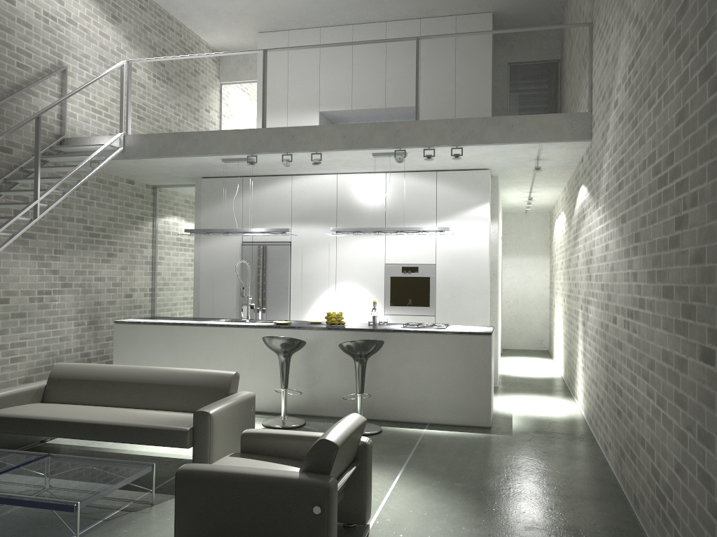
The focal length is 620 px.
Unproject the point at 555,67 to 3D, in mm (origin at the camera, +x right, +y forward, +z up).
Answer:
(3473, 10942, 3547)

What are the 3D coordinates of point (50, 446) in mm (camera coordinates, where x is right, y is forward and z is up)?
(-2723, 5482, -1573)

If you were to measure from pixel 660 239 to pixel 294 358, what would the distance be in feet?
14.0

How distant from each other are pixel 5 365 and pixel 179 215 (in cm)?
366

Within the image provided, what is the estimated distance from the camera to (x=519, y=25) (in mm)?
10912

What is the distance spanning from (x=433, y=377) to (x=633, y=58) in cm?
355

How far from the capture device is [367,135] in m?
7.10

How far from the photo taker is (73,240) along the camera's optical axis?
327 inches

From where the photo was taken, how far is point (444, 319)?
8.34 meters

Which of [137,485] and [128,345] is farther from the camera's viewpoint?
[128,345]

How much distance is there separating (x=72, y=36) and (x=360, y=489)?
7.39 m

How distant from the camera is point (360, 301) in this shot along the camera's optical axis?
8621 millimetres

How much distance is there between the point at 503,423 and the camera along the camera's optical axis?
6571 millimetres

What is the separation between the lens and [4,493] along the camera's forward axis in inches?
140

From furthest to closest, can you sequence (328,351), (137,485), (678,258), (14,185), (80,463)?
1. (14,185)
2. (328,351)
3. (137,485)
4. (80,463)
5. (678,258)

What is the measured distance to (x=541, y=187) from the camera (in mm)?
9904

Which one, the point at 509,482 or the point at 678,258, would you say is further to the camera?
the point at 509,482

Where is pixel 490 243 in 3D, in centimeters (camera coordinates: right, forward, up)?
(186, 877, 35)

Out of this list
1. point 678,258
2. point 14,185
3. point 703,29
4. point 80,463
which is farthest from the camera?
point 14,185

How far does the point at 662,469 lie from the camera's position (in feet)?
11.1

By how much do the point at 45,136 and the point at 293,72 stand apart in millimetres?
4758

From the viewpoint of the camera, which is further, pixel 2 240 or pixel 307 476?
pixel 2 240

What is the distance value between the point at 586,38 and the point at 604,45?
1.57 metres
